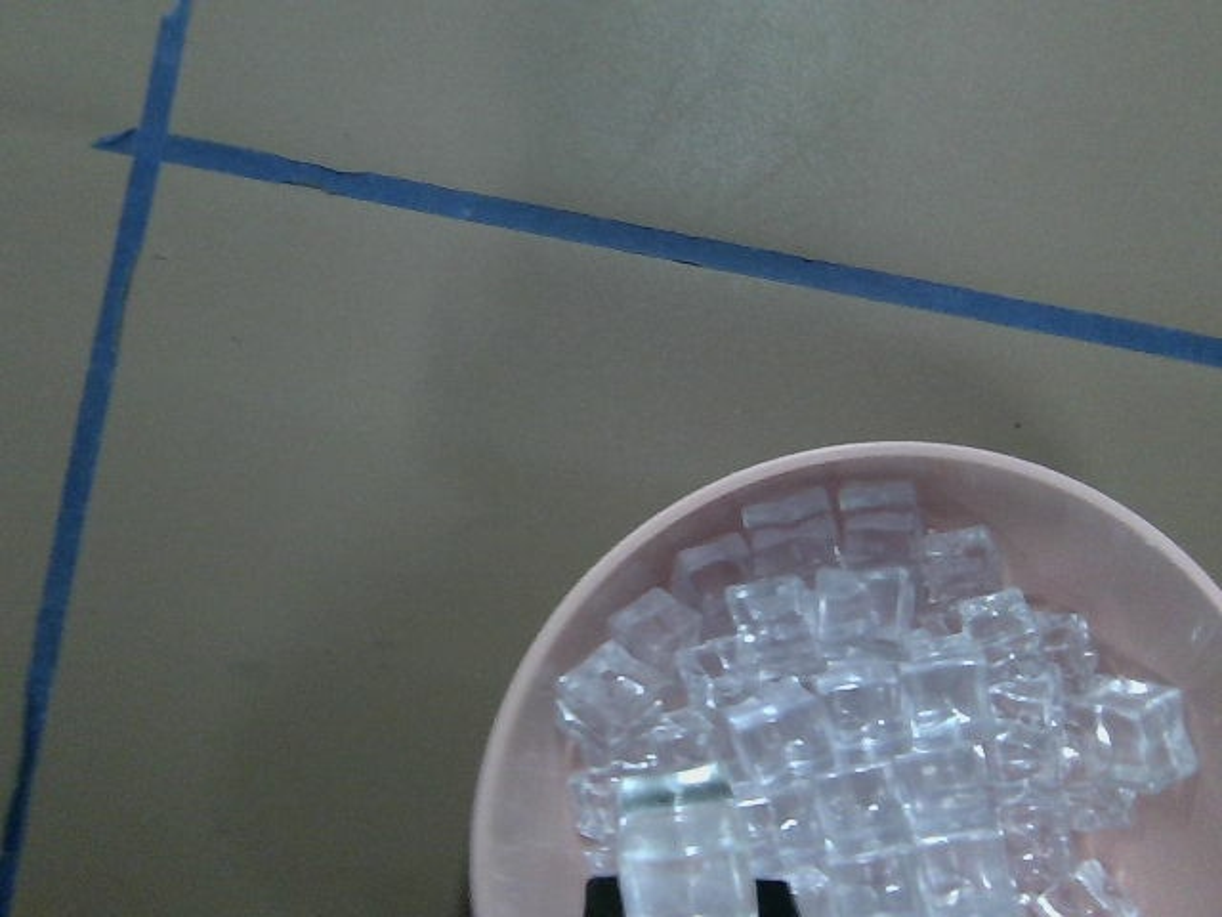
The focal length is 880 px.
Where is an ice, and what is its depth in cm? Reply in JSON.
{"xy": [684, 849], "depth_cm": 15.2}
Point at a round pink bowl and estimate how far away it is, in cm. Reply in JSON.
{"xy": [1083, 554], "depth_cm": 23.1}
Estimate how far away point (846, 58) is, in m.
0.308
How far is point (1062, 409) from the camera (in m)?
0.307
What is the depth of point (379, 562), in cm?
30.7
